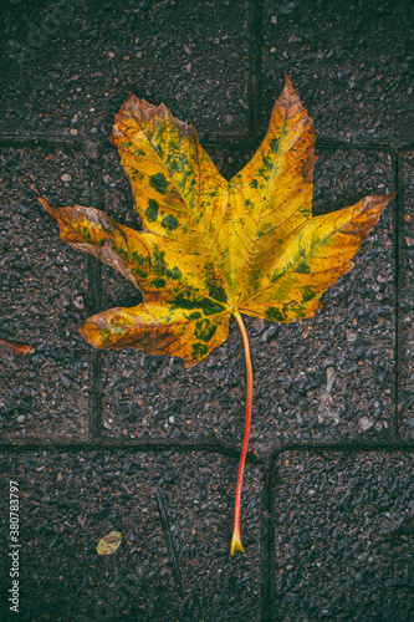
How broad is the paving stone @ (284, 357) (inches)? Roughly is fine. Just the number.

9

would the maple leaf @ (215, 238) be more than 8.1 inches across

Yes.

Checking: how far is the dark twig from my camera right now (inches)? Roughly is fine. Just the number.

15

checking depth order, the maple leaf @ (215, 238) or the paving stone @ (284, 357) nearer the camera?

maple leaf

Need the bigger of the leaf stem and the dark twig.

leaf stem

